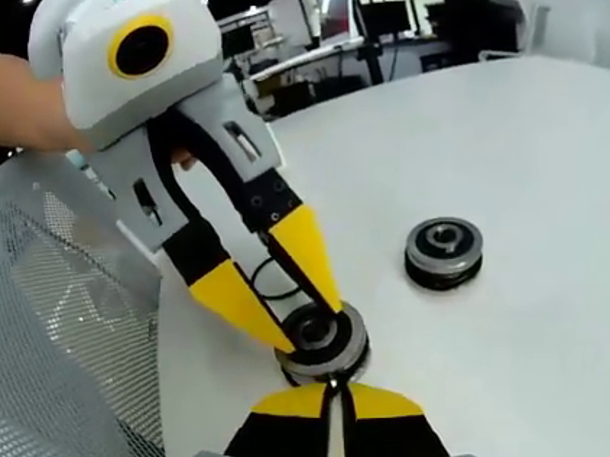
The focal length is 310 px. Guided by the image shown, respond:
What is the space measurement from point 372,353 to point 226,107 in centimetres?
13.3

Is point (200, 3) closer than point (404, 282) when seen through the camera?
Yes

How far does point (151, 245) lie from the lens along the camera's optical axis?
0.118m

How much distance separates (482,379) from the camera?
9.8 cm

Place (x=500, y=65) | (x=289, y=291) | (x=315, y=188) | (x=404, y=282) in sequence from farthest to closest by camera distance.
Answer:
(x=500, y=65), (x=315, y=188), (x=289, y=291), (x=404, y=282)

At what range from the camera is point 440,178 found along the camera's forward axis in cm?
22.8

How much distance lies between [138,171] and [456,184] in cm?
21.4

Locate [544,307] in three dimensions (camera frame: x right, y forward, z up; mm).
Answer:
(113, 110, -38)

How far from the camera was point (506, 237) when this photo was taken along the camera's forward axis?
15.4 centimetres

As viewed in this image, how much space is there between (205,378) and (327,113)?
0.464 meters

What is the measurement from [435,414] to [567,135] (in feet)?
1.055

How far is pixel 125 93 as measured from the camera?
0.099 m

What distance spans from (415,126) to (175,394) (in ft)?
1.180

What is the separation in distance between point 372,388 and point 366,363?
0.086 feet

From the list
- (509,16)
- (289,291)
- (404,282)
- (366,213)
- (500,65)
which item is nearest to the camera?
(404,282)

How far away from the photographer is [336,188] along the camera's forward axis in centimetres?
26.5

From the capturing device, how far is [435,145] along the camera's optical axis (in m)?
0.281

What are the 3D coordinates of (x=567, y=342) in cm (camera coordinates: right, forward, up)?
(11.4, 9.1, -5.1)

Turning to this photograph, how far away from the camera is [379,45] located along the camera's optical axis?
0.659m

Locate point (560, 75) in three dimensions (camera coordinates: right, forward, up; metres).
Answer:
(0.559, 0.440, 0.350)

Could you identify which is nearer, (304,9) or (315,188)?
(315,188)

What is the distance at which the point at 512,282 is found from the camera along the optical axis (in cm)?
12.9
